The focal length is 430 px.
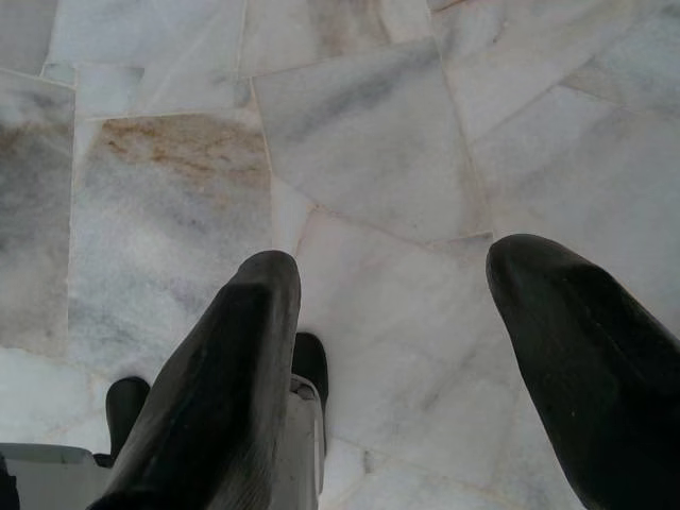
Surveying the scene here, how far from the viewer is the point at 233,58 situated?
2.300 ft

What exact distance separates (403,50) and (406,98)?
84mm

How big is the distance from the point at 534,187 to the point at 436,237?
18.1cm

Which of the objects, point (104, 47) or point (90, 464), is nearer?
point (90, 464)

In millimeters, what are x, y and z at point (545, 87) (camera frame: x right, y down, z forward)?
(339, -274, 701)

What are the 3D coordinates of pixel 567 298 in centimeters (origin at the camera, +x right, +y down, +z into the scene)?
(3.8, 0.8, 7.2)

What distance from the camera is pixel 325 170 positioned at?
0.679 meters

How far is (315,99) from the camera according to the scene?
2.272 ft

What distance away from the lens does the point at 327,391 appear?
0.638 metres

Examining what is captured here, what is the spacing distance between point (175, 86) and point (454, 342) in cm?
60.3

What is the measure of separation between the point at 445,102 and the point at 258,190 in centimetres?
33.5

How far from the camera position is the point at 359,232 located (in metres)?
0.668

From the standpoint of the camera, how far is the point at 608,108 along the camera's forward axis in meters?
0.699

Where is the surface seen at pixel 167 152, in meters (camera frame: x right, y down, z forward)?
(-0.276, -0.161, 0.682)

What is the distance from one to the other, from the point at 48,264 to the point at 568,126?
0.857m

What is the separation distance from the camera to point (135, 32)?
707mm

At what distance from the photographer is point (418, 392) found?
2.107 feet

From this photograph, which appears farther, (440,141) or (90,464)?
(440,141)

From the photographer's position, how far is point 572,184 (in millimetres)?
682

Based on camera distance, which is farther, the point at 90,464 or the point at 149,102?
the point at 149,102
